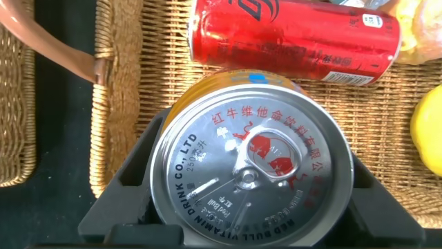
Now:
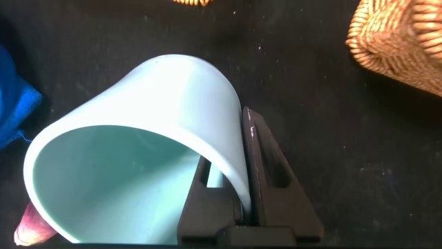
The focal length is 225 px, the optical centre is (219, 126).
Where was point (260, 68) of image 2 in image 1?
[80, 211]
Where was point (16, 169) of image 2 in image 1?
out of view
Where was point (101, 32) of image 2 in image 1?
out of view
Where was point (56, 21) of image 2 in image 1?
out of view
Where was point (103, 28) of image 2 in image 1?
out of view
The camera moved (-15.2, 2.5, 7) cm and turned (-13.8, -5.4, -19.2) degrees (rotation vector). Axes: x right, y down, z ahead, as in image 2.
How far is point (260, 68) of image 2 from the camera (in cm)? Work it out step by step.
Same point in image 1: (80, 211)
Lens distortion: small
Corrected for the turn = (80, 211) rotated by (13.8, 5.4, 19.2) degrees = (102, 110)
Disparity in x = 102 - 260 = -158 px
Pixels from centre = 102 - 219 = -117 px
Depth = (focal length * move right - pixels from centre * move ahead) / disparity = (225 * (-15.2) - (-117) * 7) / (-158) = (-3420 - (-819)) / (-158) = -2601 / (-158) = 16.5 cm
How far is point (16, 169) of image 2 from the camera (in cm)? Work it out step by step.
Same point in image 1: out of view, so can't triangulate
Depth ~ 20.6 cm
